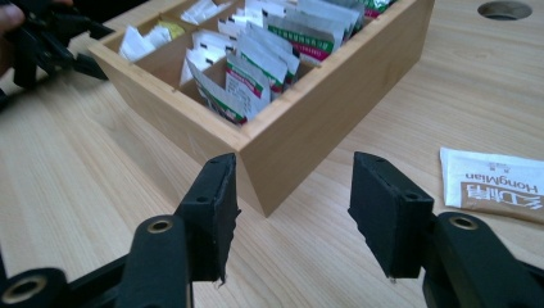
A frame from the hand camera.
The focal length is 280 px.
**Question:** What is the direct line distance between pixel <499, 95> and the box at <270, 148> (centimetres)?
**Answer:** About 21.2cm.

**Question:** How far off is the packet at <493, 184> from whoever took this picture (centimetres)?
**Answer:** About 18.0cm.

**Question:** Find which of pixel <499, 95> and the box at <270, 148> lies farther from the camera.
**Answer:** Pixel <499, 95>.

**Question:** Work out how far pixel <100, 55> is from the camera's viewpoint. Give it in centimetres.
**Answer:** About 25.1cm.

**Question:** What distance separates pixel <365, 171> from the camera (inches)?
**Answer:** About 3.5in.

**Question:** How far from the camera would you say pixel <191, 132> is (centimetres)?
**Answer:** About 19.4cm.

